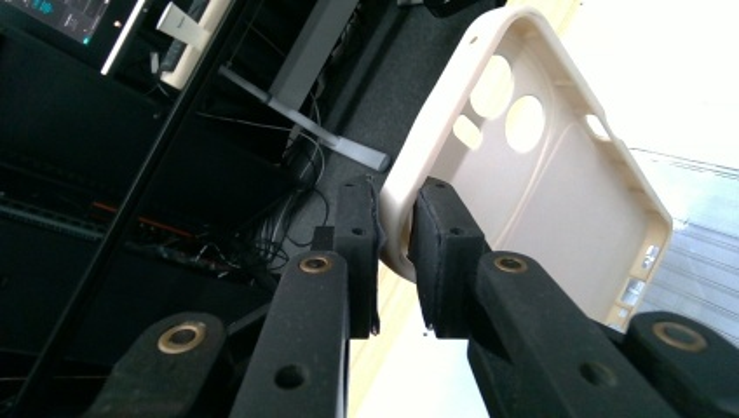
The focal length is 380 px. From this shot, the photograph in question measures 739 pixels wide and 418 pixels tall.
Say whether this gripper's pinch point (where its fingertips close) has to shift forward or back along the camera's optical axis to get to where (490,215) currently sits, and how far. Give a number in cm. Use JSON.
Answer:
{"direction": "forward", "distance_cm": 4.0}

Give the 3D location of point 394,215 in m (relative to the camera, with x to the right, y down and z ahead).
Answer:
(0.007, 0.002, 0.102)

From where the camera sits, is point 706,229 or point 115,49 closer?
point 706,229

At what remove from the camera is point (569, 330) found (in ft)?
0.19

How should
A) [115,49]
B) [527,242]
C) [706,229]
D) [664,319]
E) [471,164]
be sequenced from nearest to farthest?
[664,319] < [471,164] < [527,242] < [706,229] < [115,49]

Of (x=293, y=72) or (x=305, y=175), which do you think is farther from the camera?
(x=305, y=175)

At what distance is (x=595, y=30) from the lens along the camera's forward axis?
0.28m

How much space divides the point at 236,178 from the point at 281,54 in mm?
536

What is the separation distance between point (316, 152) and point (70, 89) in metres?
0.90

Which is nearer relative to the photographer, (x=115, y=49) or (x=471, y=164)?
(x=471, y=164)

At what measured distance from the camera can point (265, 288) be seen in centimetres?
145.5

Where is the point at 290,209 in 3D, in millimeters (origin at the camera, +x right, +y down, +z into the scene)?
(-362, 4, 1736)

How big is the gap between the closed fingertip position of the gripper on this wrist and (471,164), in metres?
0.04

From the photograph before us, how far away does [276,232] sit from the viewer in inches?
68.90

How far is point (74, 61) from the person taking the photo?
1091 mm

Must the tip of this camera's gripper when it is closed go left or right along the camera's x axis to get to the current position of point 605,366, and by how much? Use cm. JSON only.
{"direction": "right", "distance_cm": 2.2}

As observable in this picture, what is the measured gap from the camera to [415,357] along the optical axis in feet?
0.95

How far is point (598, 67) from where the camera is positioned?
10.64 inches

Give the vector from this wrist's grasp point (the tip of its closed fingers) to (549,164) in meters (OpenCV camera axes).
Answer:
(0.067, -0.021, 0.049)

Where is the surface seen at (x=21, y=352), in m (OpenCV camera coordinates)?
(-1.041, 0.431, 1.128)

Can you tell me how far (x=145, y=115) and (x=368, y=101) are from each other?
2.787 feet

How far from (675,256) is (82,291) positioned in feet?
3.19

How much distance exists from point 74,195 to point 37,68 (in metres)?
0.50

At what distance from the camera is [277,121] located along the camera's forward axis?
1.68 meters

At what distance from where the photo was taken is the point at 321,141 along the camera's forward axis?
169.1 cm

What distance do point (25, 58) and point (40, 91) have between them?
10.0 cm

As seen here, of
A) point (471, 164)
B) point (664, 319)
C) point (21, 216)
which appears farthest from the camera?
point (21, 216)
